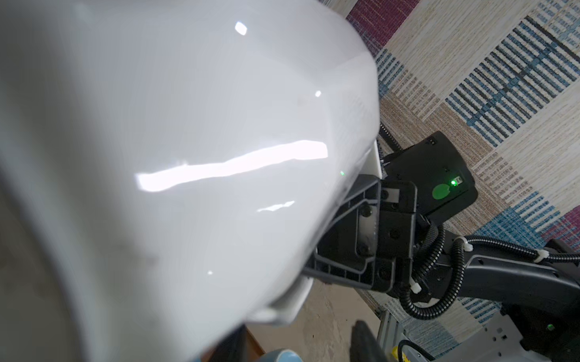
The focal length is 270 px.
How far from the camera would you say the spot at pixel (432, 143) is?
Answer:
Approximately 22 centimetres.
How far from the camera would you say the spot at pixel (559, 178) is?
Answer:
Approximately 56 centimetres.
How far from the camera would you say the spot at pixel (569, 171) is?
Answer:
Approximately 55 centimetres.
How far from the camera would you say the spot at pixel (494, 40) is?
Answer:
Approximately 57 centimetres.
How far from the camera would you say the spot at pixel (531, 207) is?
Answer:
Approximately 59 centimetres.
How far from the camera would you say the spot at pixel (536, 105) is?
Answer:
Approximately 55 centimetres.
